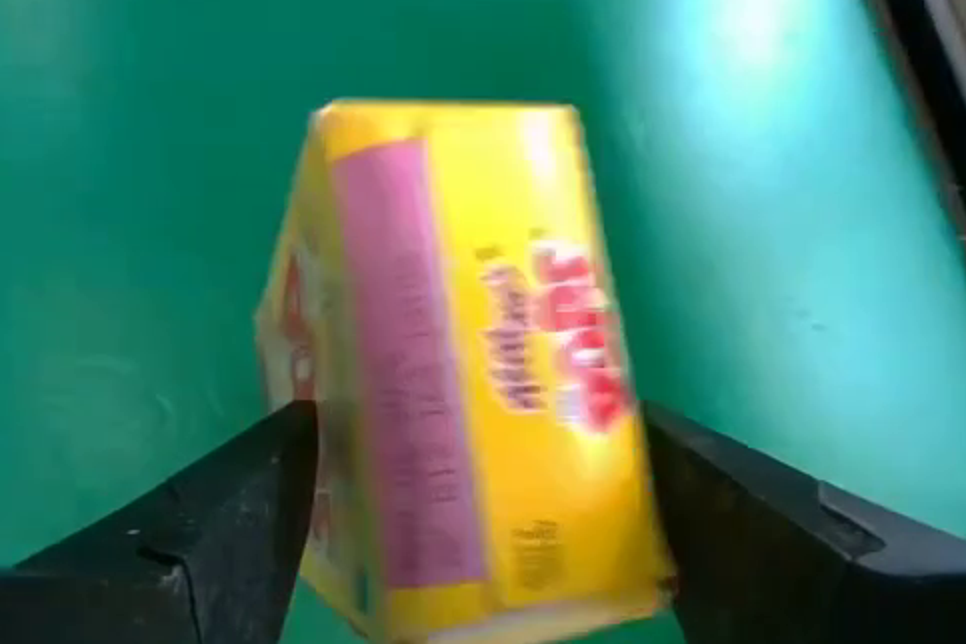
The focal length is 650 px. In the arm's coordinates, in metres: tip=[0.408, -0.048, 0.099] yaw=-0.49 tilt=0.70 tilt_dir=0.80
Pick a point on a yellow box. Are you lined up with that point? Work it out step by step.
Yellow box: pixel (459, 369)
Spot straight below the gripper: (487, 433)
Offset right in the picture ≈ -0.013 m
Offset up in the picture ≈ 0.005 m
Picture right, in the arm's axes = (cos(yaw), sin(yaw)) = (cos(-0.49), sin(-0.49)) = (0.882, -0.471)
Picture up, in the arm's axes = (-sin(yaw), cos(yaw)) = (0.471, 0.882)
Move = offset right * picture right + offset up * picture up = -0.013 * (0.882, -0.471) + 0.005 * (0.471, 0.882) = (-0.009, 0.011) m
Goal = tip + move = (0.408, -0.048) + (-0.009, 0.011) = (0.399, -0.037) m
Length of the move = sqrt((-0.009)^2 + 0.011^2) = 0.014 m
Lined up (within 0.02 m)? 0.014 < 0.02, so yes
